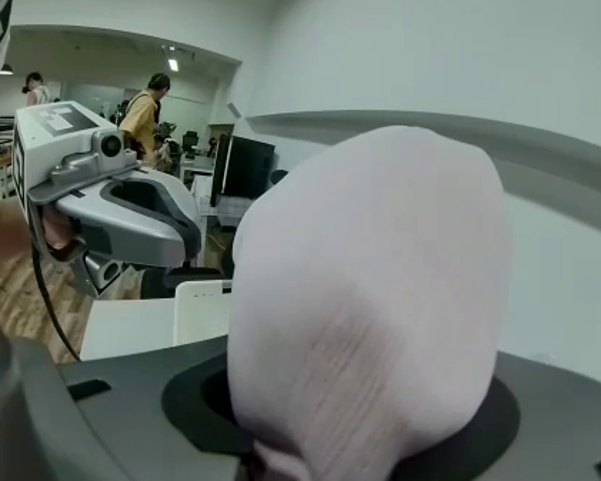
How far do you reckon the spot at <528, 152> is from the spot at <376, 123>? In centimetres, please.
66.0 cm
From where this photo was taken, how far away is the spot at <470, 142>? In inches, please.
20.7 in
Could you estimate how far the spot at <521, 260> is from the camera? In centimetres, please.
41.5 cm
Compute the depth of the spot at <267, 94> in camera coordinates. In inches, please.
67.7 in
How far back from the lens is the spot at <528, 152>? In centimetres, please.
37.1 cm
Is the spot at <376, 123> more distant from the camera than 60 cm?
Yes
